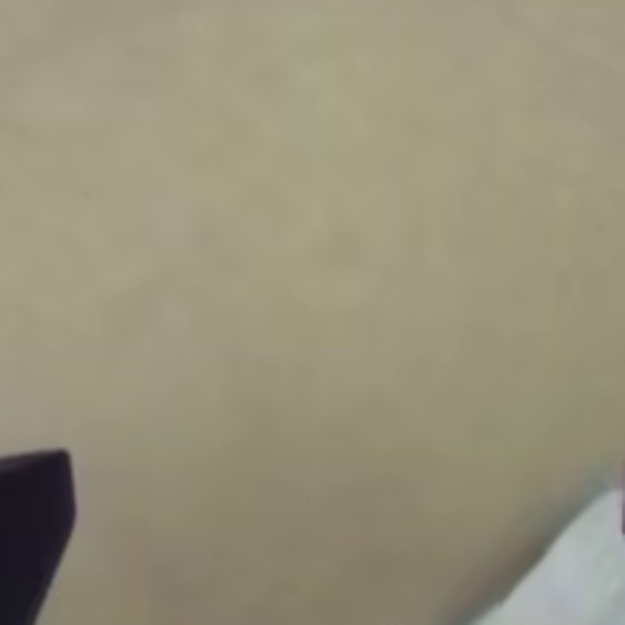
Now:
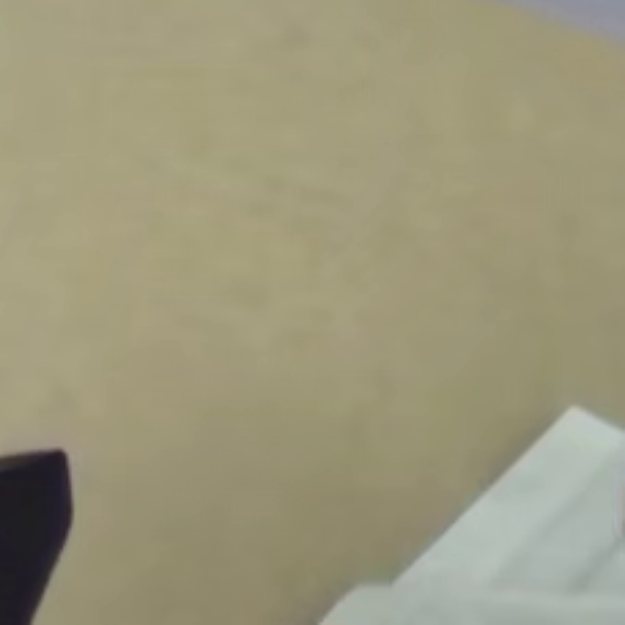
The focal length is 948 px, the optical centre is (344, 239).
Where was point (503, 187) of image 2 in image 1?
out of view
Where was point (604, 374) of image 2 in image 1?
out of view
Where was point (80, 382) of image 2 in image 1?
[359, 224]
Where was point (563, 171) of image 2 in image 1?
out of view
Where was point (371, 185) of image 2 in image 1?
out of view
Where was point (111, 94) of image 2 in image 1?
out of view
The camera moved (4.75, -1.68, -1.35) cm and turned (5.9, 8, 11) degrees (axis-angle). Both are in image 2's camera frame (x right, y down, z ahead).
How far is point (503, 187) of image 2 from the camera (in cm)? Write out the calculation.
Match in image 1: out of view, so can't triangulate
Depth by eye ≈ 36.4 cm
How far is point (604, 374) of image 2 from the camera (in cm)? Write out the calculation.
Match in image 1: out of view, so can't triangulate
Depth by eye ≈ 32.5 cm
